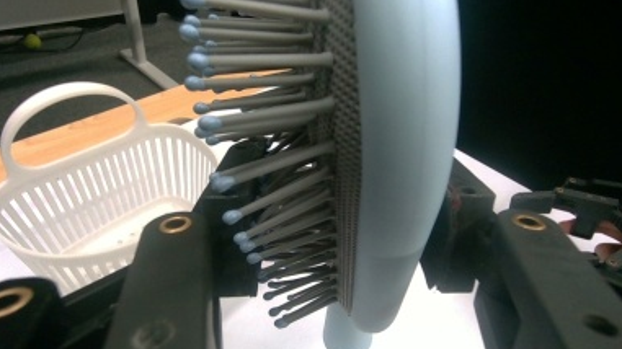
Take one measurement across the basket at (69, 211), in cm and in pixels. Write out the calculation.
True size ≈ 12.3 cm
Edges: (23, 261), (141, 110)
Size in the image = √((141 − 23)² + (261 − 110)²) = 192 px
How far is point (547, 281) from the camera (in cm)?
6.1
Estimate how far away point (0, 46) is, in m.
1.498
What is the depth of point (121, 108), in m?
0.451
